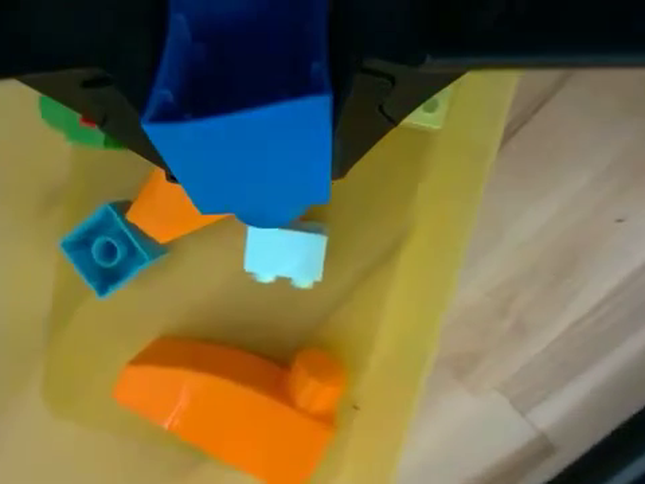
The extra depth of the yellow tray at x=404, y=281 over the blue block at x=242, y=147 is 12.8 centimetres.
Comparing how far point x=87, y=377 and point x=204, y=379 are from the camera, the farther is point x=87, y=377.
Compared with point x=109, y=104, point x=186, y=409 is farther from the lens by 12.8 centimetres.
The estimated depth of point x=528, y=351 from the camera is 21.5 centimetres.
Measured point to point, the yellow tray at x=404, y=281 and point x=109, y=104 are 16.8 centimetres apart.
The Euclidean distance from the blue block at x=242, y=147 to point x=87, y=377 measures 20.8 centimetres.
